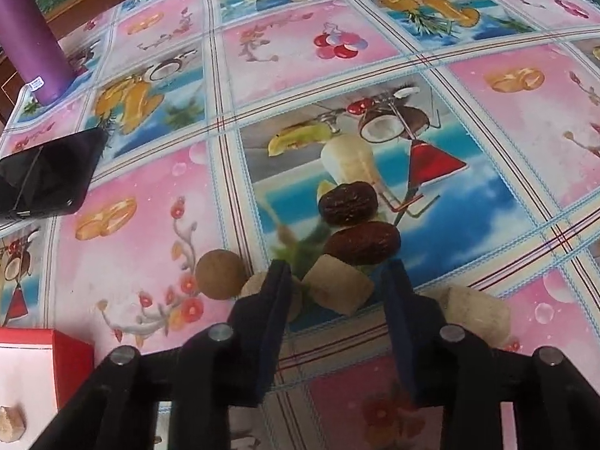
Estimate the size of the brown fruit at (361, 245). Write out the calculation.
True size ≈ 2.9 cm
Endpoints: (332, 255), (399, 233)
Size in pixels = √((399 − 332)² + (255 − 233)²) = 71 px
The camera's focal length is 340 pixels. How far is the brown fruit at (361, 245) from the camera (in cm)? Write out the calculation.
Distance from the camera = focal length × true size / size in pixels = 340 × 2.9 / 71 = 13.9 cm
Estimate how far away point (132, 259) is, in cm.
15.6
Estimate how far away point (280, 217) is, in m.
0.163
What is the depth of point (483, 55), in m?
0.222
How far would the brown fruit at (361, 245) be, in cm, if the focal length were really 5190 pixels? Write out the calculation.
Distance from the camera = focal length × true size / size in pixels = 5190 × 2.9 / 71 = 212.0 cm
